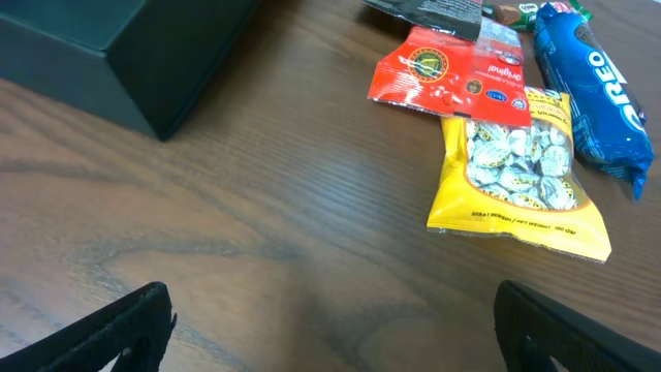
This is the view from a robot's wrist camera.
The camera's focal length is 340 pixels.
- From fingertips to the container at <114, 52>, what's the distance?
- 149 mm
- Find the depth of the red packet at <448, 71>.
- 239 mm
- Need the left-right offset of the red packet at <448, 71> wrt the fingertips.
- right: 85 mm
- Along the gripper's pointing direction, how far is the fingertip plane from the blue Oreo pack at <593, 84>?
- 204 mm
- Where does the yellow packet at <522, 164> sit, left or right, with respect to the gripper?
- right
- sideways move needed to align with the blue Oreo pack at <593, 84>?
- right: 211 mm
- How far must the end effector move forward until its tips are level with the yellow packet at <522, 164>?
- 122 mm
